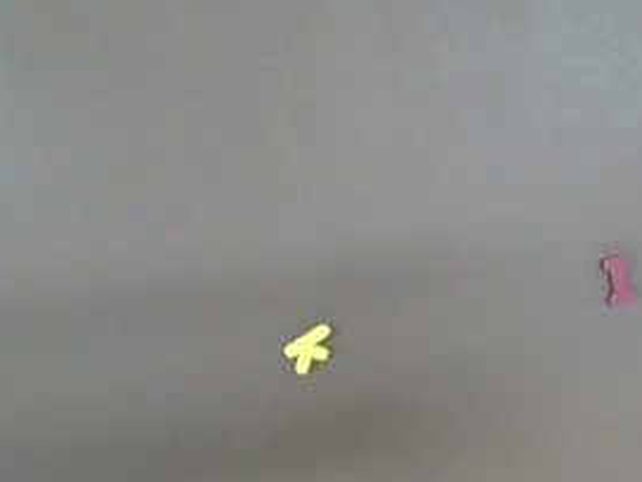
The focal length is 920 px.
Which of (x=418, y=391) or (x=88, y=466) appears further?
(x=88, y=466)

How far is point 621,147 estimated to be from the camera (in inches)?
22.22

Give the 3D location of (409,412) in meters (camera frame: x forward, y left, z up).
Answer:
(0.607, -0.060, -0.115)

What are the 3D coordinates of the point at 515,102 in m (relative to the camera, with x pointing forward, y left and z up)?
(0.575, -0.124, 0.088)

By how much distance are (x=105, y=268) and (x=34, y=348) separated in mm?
75

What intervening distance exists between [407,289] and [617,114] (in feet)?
0.58

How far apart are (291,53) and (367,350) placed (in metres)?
0.20

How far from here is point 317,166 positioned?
0.60 metres

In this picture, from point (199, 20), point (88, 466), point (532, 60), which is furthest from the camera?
point (88, 466)

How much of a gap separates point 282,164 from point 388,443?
19.7 centimetres

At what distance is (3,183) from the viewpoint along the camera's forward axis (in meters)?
0.64

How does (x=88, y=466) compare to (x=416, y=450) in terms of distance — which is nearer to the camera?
(x=416, y=450)

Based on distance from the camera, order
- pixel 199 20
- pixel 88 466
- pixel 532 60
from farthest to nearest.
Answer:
pixel 88 466 > pixel 199 20 > pixel 532 60

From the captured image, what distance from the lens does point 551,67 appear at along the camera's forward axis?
1.865ft

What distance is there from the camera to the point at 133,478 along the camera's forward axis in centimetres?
64.6

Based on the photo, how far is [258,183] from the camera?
61.0 centimetres

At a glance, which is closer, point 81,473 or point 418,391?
point 418,391

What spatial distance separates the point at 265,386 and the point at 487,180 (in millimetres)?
201

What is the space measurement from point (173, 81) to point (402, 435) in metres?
0.27

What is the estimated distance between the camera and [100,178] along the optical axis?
630 mm

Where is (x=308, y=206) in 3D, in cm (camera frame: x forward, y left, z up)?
(60.6, 0.6, 2.2)

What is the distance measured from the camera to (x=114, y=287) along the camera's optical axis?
2.084 feet

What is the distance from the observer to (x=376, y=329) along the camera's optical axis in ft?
1.99
